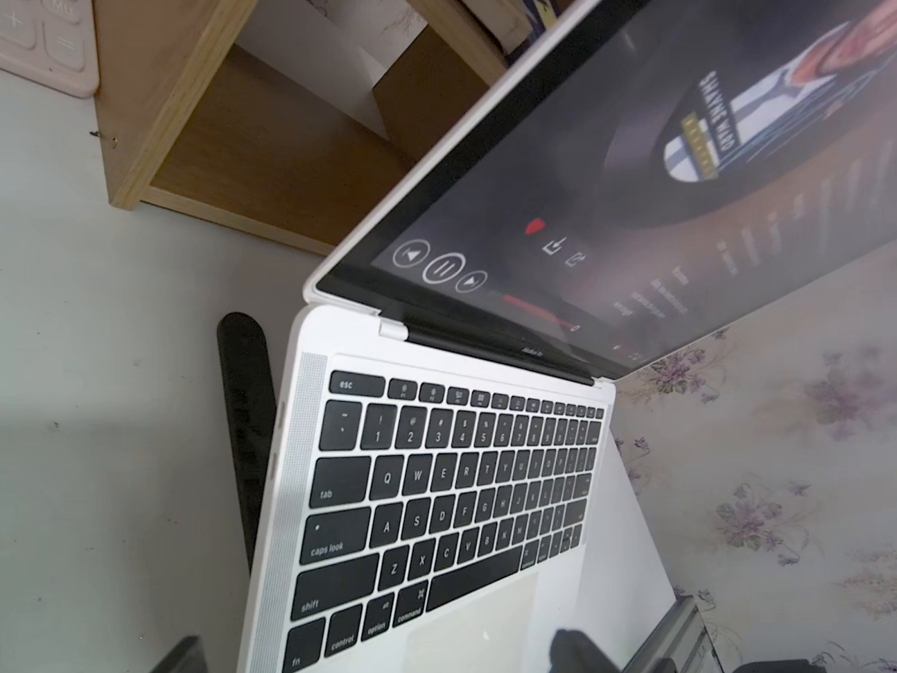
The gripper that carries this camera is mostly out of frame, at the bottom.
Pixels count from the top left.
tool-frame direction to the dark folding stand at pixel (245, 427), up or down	Down.
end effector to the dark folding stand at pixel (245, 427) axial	15 cm.
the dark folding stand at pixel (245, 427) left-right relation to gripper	Left.
